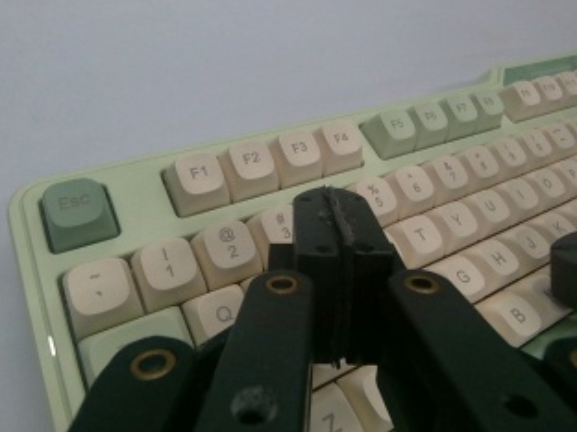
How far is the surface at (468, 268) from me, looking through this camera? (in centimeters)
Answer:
14.0cm
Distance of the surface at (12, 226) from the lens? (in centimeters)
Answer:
11.7cm
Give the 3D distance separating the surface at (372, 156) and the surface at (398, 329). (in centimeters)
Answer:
10.7cm
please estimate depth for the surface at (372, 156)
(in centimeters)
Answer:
16.5cm
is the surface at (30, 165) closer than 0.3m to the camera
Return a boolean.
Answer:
true
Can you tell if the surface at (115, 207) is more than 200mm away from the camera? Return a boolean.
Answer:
false
